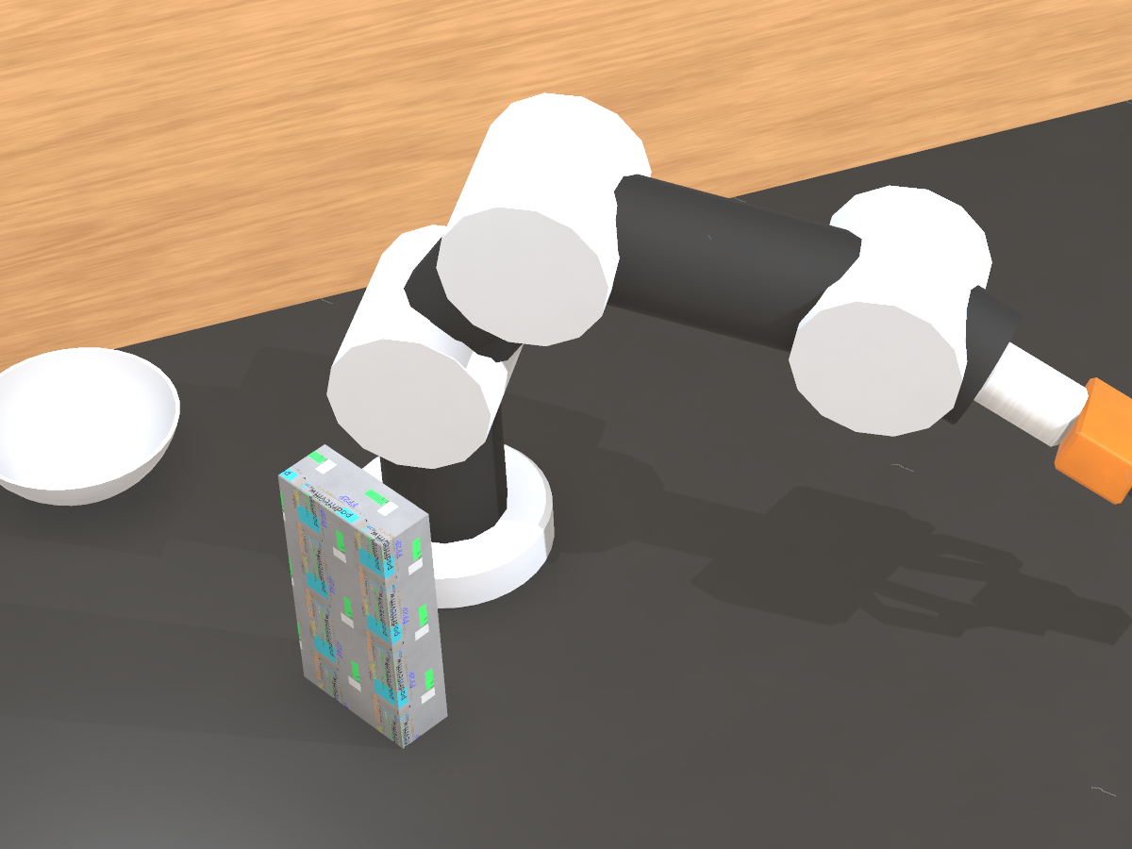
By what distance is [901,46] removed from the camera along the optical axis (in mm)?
2819

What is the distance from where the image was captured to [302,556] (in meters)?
2.265

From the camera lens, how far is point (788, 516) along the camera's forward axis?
2445 mm

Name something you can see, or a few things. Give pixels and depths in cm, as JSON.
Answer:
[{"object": "box", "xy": [364, 594], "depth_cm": 222.9}]

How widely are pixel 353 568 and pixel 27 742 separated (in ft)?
0.854

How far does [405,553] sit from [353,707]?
6.36 inches

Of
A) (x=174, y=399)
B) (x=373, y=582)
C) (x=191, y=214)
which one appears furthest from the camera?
(x=191, y=214)

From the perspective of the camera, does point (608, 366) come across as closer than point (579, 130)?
No

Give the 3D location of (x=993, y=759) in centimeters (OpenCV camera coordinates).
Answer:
(26.8, 21.0, 226.9)

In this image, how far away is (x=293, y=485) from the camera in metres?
2.225

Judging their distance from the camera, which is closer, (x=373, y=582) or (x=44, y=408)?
(x=373, y=582)

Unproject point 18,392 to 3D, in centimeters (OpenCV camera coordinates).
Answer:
(-38.2, -2.2, 252.9)

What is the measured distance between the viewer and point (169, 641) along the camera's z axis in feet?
7.809

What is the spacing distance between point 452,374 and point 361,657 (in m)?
0.186

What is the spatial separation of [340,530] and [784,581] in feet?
1.119

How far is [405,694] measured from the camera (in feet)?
7.453

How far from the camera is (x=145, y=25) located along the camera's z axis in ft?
8.460

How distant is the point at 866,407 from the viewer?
2245 millimetres
